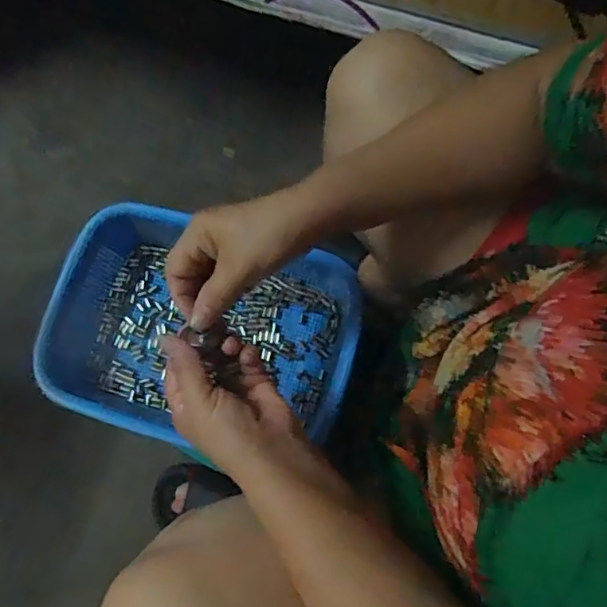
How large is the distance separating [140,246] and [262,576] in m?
0.367

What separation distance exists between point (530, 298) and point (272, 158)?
67.3 centimetres

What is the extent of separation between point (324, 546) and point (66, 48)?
0.899 meters

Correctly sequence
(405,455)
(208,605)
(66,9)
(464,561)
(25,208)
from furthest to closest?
(25,208) → (66,9) → (405,455) → (464,561) → (208,605)

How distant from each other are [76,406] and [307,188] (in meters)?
0.297

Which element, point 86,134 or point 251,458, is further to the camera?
point 86,134

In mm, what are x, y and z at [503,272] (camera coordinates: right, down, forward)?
(168, -26, 447)

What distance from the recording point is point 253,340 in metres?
0.563

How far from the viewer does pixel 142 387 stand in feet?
1.824

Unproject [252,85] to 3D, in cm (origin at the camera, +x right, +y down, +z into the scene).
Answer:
(-8.9, -38.4, 94.0)

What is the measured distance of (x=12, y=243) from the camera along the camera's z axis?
3.086ft

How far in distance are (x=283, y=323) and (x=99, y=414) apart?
20.0cm

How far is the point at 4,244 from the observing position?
3.078 feet

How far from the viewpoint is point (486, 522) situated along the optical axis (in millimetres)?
334

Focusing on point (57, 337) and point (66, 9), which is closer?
point (57, 337)

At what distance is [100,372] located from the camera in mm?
563

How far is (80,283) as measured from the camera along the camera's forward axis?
0.570m

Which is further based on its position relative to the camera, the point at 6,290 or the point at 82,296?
the point at 6,290

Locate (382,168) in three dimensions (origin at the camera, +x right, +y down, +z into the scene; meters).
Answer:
(0.056, -0.095, 0.375)

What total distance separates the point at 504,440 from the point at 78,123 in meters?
0.885

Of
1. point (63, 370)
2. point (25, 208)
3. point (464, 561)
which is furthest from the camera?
point (25, 208)

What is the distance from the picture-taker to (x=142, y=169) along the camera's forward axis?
98.0cm

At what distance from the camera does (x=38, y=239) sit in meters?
0.954
